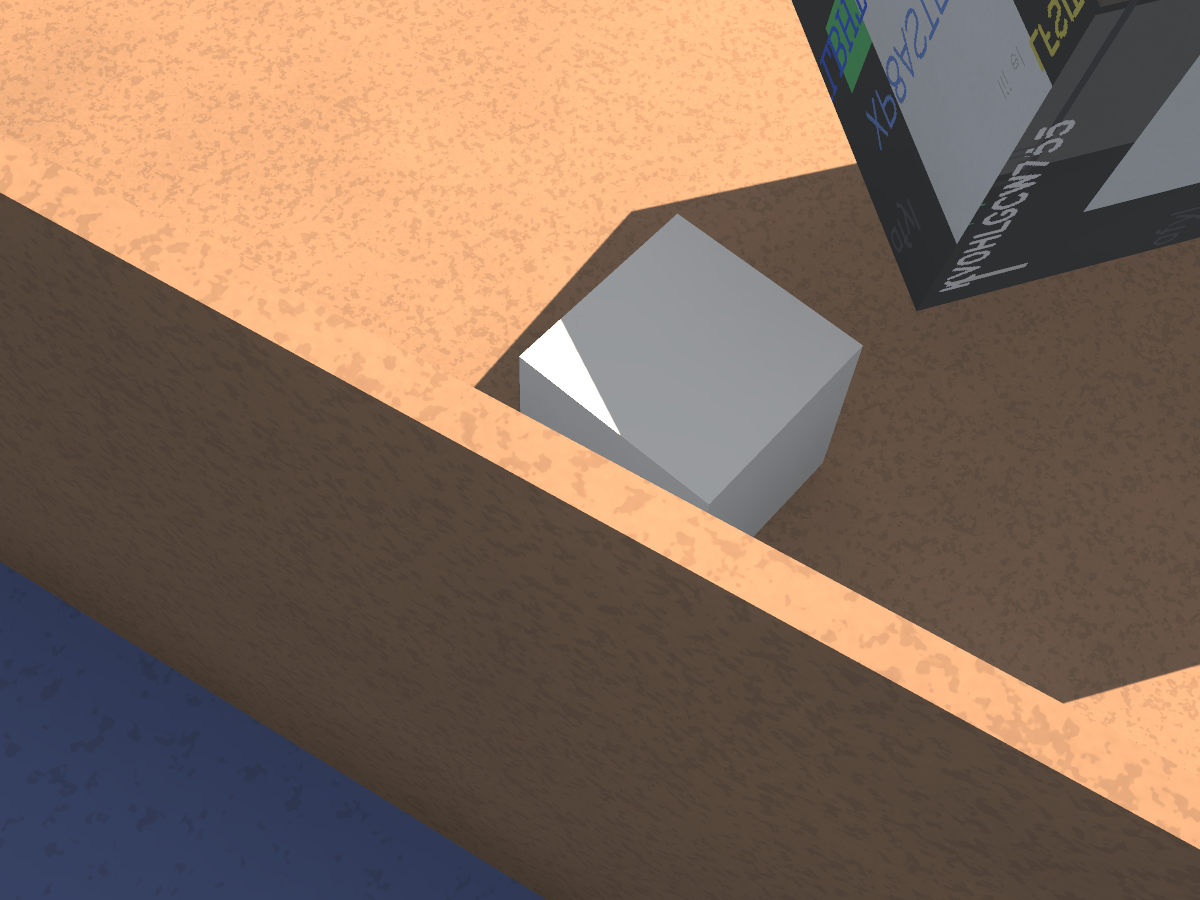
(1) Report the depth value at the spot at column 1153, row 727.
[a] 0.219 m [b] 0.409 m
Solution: a
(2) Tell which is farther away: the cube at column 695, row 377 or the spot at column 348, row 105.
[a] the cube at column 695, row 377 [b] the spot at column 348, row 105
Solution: b
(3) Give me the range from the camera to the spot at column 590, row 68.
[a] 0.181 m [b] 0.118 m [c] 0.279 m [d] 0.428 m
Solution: c
